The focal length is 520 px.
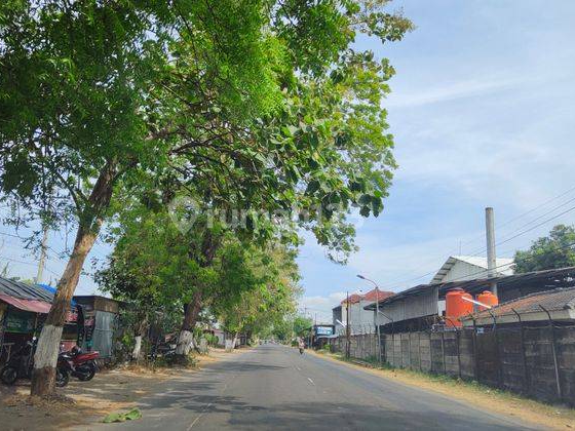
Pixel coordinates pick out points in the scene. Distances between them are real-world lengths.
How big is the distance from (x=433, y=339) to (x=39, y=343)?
21.1 meters

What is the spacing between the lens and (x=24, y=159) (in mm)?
6843

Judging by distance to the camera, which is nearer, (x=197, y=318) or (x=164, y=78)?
(x=164, y=78)

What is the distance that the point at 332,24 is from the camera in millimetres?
6689

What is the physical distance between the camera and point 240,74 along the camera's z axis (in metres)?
6.35

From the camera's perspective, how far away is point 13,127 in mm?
5794

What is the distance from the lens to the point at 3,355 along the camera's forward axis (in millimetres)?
16324

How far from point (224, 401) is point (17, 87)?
975 cm

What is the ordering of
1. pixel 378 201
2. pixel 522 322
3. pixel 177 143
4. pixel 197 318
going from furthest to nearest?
pixel 197 318, pixel 522 322, pixel 177 143, pixel 378 201

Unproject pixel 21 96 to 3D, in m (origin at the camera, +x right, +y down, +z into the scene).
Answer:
(-2.93, -1.30, 5.62)

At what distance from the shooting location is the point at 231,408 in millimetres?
11856

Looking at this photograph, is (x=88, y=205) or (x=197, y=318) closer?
(x=88, y=205)

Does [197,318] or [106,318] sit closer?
[106,318]

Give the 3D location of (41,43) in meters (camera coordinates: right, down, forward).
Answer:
(-2.84, -1.99, 5.92)

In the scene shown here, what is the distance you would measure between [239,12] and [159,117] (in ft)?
12.6

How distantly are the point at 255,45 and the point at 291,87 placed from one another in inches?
99.5

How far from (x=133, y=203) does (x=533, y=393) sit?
1574 cm

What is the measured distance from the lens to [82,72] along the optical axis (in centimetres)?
581

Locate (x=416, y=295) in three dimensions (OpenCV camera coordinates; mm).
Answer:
(10127, 6269, 41615)

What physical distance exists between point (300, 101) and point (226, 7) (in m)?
3.51

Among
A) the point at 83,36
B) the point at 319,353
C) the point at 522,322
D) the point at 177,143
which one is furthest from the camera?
the point at 319,353

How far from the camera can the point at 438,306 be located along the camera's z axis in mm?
40835

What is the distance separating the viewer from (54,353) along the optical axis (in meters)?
11.5
